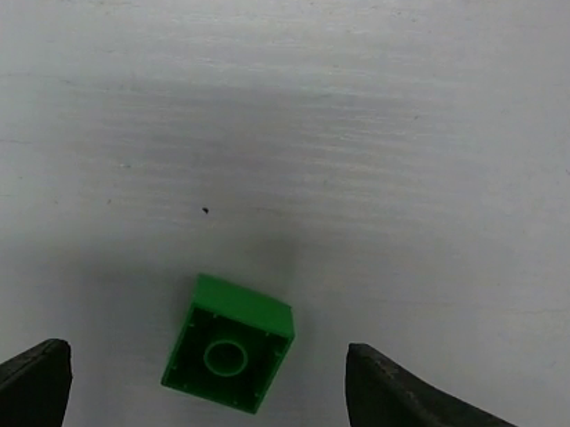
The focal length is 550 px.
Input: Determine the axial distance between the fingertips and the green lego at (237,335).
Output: I'd say 1.1 centimeters.
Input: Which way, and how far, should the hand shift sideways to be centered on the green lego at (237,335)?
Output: Maybe 0.9 centimeters right.
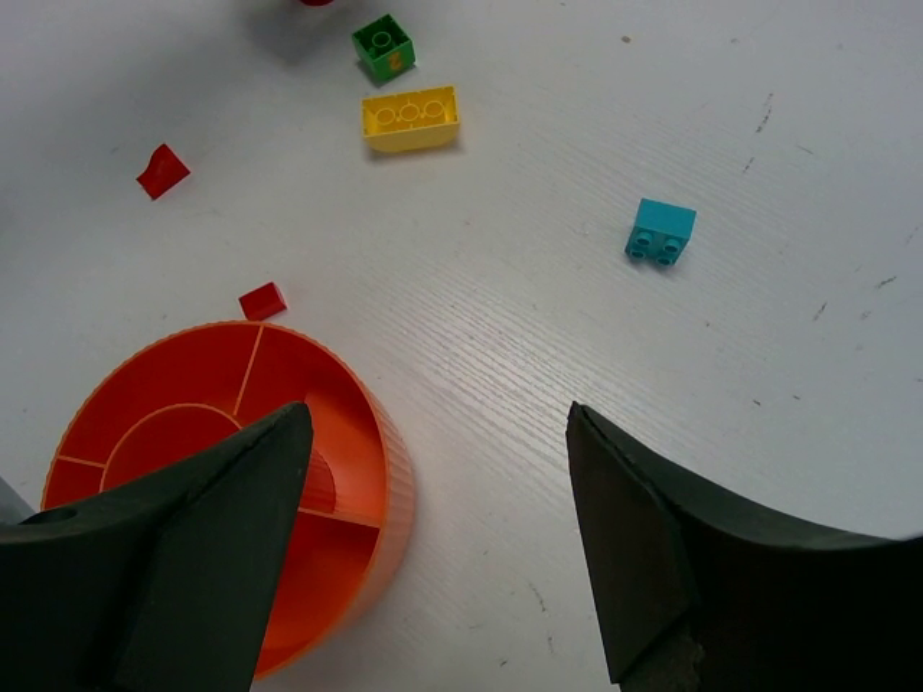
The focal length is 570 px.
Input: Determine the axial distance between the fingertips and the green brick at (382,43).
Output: I'd say 33.9 centimeters.
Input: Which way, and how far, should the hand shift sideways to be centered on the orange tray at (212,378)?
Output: Maybe 11.7 centimeters left.
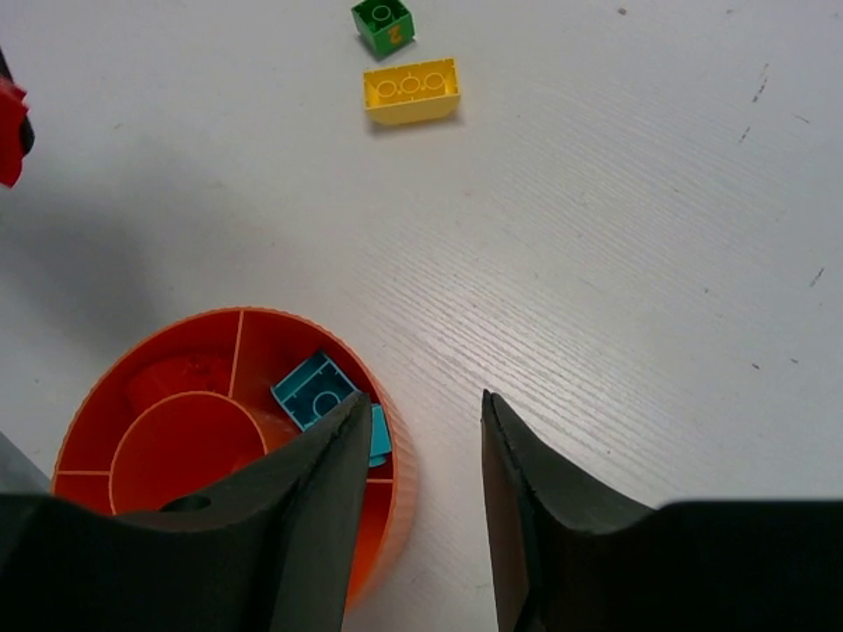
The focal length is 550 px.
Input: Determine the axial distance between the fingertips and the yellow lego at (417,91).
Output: I'd say 27.6 centimeters.
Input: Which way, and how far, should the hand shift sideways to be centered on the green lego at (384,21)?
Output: Maybe 4.1 centimeters left.
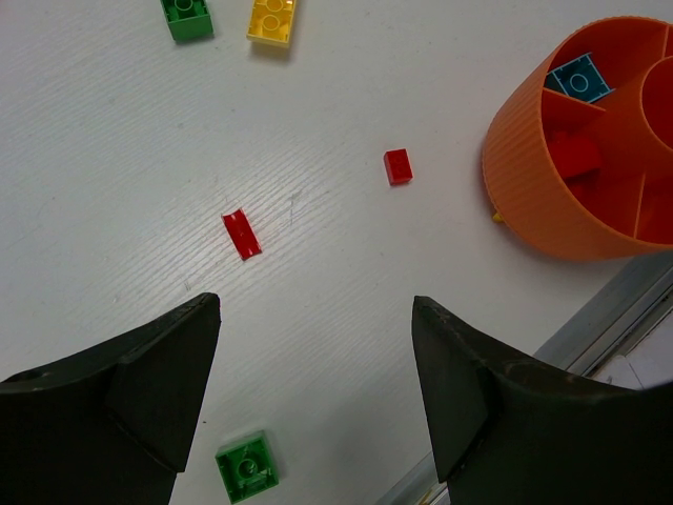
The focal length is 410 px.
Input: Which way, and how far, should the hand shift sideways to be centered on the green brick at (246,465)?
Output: Maybe 4.7 centimeters left.
